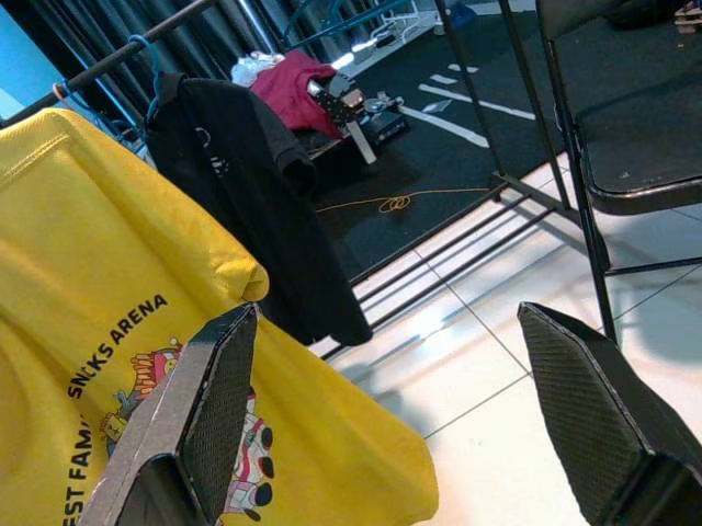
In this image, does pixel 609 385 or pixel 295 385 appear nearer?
pixel 609 385

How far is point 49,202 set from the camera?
34.2 centimetres

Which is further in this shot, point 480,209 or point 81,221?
point 480,209

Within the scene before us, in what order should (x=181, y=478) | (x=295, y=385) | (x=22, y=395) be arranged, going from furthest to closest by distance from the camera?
(x=295, y=385) → (x=22, y=395) → (x=181, y=478)

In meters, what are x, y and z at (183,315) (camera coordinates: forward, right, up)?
(0.411, -0.151, -0.051)

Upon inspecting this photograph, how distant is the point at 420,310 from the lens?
1324 millimetres

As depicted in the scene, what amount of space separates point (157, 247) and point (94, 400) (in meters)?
0.134

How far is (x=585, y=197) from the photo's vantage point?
2.881 ft

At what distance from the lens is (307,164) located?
2.461 feet

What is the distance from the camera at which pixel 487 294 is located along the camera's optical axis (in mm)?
1234

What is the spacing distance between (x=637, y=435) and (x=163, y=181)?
1.313 feet

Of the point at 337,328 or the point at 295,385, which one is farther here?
the point at 337,328

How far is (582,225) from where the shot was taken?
886 millimetres

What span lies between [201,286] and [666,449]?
1.257 ft

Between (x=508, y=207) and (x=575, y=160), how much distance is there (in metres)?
0.427

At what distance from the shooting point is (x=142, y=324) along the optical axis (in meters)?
0.389

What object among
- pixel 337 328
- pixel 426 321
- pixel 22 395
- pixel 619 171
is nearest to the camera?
pixel 22 395

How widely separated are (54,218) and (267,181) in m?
0.473

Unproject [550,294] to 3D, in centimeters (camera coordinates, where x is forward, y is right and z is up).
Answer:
(112.2, 50.5, -8.9)

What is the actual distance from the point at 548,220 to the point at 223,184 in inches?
37.88

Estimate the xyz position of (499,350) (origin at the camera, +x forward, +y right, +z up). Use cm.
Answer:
(107.3, 36.1, -21.9)

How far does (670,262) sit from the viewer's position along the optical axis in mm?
966

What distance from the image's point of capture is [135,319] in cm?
38.6
